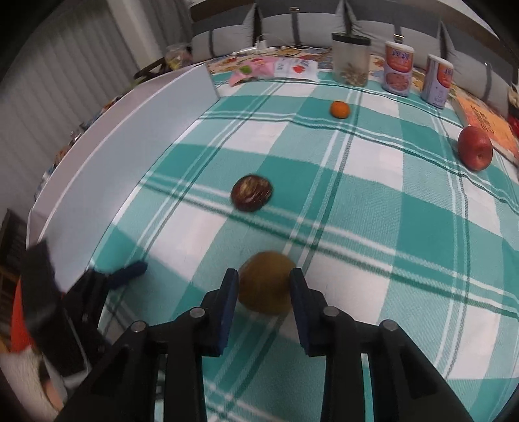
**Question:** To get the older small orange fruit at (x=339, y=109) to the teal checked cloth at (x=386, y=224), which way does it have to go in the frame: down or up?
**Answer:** Down

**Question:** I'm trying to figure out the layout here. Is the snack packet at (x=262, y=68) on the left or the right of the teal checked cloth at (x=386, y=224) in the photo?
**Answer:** Left

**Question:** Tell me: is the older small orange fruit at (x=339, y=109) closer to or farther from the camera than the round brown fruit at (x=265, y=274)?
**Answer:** Farther

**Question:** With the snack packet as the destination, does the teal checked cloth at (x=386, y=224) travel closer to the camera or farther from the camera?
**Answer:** Farther

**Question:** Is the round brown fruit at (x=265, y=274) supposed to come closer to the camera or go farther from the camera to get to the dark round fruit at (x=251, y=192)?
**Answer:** Farther

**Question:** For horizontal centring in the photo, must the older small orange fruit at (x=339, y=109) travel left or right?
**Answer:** Left

